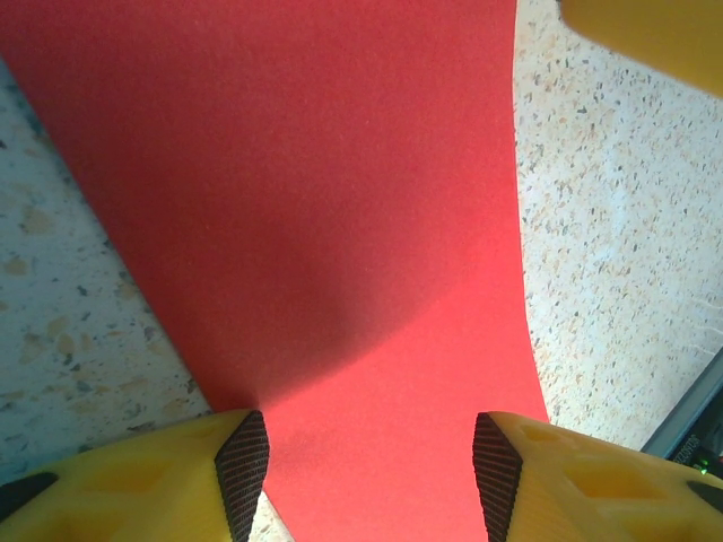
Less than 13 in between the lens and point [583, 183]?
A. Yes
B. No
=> A.
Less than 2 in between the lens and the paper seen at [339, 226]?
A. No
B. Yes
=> A.
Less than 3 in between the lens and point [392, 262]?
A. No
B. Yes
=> A.
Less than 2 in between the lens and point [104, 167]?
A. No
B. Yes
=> A.
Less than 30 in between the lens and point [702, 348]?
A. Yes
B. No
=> A.
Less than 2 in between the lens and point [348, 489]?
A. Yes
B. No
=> B.
